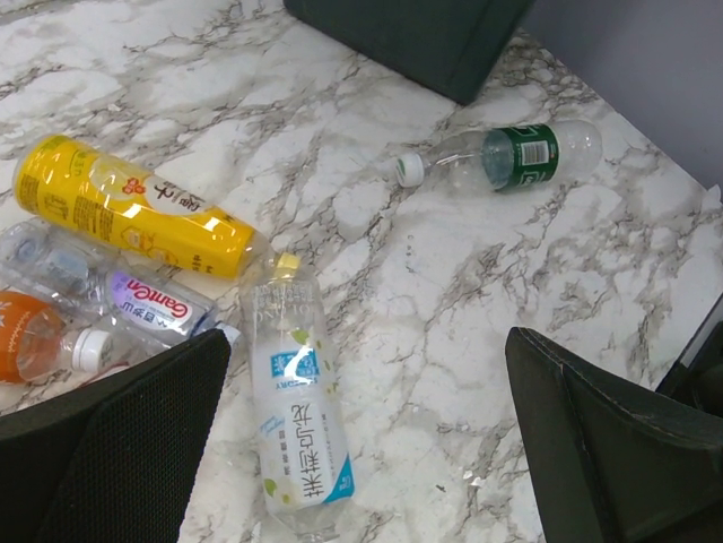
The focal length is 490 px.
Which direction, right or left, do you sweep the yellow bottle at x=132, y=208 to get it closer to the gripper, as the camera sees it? right
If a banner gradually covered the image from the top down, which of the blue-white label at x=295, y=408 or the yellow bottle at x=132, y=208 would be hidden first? the yellow bottle
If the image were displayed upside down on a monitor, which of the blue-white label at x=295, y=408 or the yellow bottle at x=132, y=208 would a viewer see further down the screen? the yellow bottle
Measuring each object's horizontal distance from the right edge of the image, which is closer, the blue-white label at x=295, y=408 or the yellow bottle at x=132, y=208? the blue-white label
